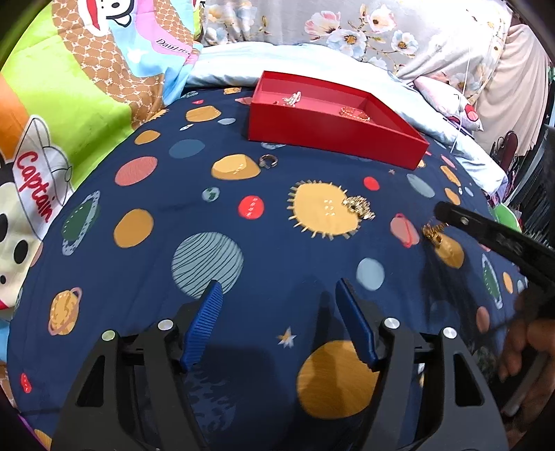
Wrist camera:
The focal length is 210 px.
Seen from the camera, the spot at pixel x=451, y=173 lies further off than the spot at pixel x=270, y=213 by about 140 mm.
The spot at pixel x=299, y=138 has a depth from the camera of 233 mm.
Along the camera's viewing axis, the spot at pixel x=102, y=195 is 153 mm out.
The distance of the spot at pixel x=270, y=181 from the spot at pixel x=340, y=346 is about 147 mm.
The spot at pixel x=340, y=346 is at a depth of 110 mm.
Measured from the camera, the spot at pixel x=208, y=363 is 94 mm away.
